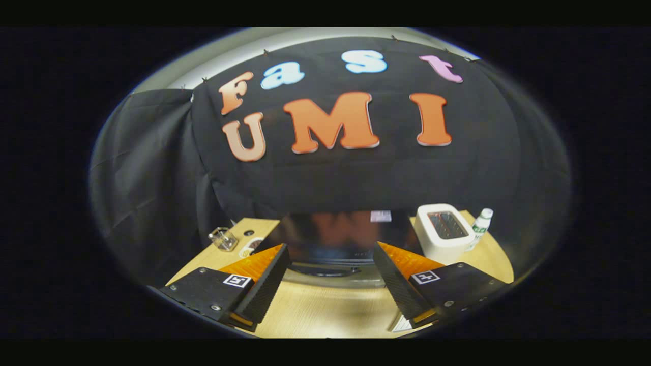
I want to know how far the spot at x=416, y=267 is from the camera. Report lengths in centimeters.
The camera is 8.9 cm from the spot at x=416, y=267.
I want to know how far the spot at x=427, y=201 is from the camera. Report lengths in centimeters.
The camera is 63.4 cm from the spot at x=427, y=201.
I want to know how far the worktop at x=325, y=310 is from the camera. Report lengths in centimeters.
The camera is 31.6 cm from the worktop at x=325, y=310.
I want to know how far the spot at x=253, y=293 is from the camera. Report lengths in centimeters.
The camera is 6.6 cm from the spot at x=253, y=293.
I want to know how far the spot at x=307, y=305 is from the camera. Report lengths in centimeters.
The camera is 33.8 cm from the spot at x=307, y=305.
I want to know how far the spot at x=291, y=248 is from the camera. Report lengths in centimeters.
The camera is 37.4 cm from the spot at x=291, y=248.
